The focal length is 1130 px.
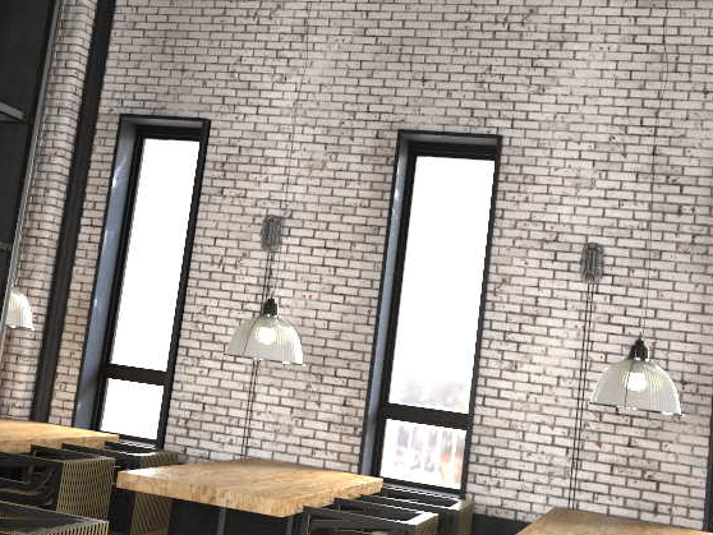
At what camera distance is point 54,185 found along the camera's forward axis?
30.3 feet

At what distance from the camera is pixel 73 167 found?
30.9 ft

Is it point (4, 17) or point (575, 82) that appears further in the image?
point (575, 82)

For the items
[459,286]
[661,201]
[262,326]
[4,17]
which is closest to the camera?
[4,17]

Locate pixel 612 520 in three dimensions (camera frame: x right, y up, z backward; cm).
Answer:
(164, -161, -750)

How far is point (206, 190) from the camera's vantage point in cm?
914

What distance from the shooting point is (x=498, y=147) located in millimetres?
8457

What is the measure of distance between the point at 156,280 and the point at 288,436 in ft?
5.99

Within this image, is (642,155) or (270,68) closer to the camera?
(642,155)

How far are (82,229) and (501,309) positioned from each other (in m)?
3.57

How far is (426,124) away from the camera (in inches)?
342

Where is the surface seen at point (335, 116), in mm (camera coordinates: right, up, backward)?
(-167, 1194, -8911)

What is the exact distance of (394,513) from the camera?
22.4 ft

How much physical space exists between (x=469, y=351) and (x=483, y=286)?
611mm

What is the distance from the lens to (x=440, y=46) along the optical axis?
28.7ft

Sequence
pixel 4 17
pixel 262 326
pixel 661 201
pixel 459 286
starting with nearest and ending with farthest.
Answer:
pixel 4 17 < pixel 262 326 < pixel 661 201 < pixel 459 286

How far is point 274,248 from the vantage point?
349 inches

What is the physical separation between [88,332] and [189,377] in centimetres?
95

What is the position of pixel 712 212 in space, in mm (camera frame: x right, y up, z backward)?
(2489, 391, -8060)

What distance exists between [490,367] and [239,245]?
7.20ft

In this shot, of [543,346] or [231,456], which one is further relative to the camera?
[231,456]

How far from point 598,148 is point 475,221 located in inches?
43.4

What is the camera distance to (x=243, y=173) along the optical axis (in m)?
9.07
